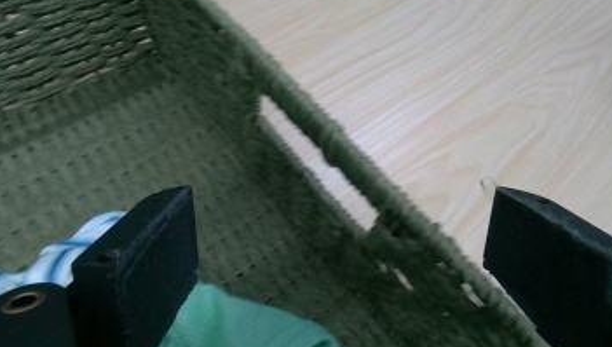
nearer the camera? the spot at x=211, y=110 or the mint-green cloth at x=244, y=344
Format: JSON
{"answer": "mint-green cloth at x=244, y=344"}

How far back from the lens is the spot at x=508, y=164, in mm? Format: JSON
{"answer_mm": 284}

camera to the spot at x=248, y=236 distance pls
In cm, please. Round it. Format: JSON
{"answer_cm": 24}

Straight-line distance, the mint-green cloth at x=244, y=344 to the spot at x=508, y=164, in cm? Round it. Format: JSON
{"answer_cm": 23}

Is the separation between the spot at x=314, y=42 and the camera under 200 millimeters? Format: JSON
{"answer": false}

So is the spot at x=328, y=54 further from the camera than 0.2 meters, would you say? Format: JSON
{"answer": true}

